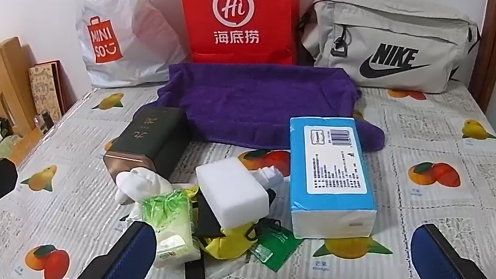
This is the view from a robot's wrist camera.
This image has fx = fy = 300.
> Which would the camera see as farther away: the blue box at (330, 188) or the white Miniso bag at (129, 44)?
The white Miniso bag.
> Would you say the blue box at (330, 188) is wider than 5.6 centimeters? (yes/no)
Yes.
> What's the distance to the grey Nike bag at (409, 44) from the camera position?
About 53.5 centimeters.
